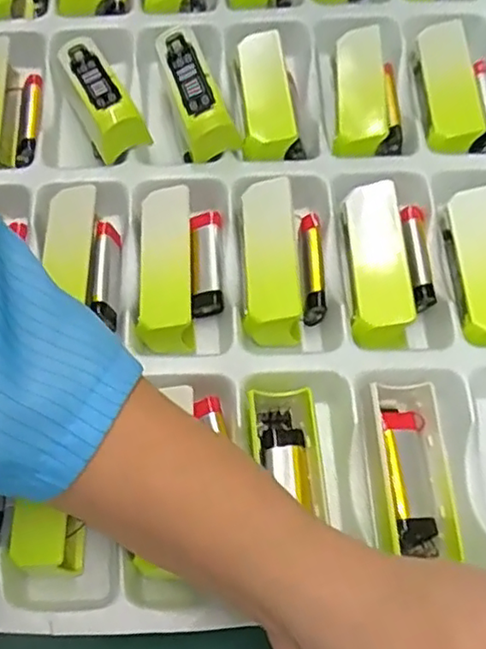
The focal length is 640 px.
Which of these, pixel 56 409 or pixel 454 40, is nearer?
pixel 56 409

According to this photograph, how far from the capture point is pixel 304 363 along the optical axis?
291 millimetres

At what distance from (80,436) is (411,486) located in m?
0.143

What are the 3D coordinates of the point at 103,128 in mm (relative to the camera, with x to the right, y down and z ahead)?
(-72, -93, 335)

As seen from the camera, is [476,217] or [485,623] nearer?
[485,623]

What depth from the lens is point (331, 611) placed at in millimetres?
174

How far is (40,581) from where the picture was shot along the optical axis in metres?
0.245

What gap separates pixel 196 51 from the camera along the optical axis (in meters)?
0.367

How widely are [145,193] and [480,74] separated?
192mm

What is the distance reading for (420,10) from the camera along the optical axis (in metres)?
0.412

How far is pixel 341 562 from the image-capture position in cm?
18.5

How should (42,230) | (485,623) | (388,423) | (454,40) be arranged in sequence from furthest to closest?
(454,40), (42,230), (388,423), (485,623)

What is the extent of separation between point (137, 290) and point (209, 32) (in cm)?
17.4

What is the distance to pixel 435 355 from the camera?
0.295m

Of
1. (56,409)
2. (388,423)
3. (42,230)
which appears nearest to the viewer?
(56,409)

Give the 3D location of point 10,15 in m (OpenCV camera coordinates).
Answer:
(-0.139, -0.175, 0.400)

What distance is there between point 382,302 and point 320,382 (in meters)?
0.047

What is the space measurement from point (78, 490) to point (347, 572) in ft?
0.299

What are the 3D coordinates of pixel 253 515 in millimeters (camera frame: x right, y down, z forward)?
(3, 60, 191)

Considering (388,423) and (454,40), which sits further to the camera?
(454,40)

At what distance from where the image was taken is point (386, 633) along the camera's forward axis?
6.61 inches

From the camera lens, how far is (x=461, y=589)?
0.591 feet
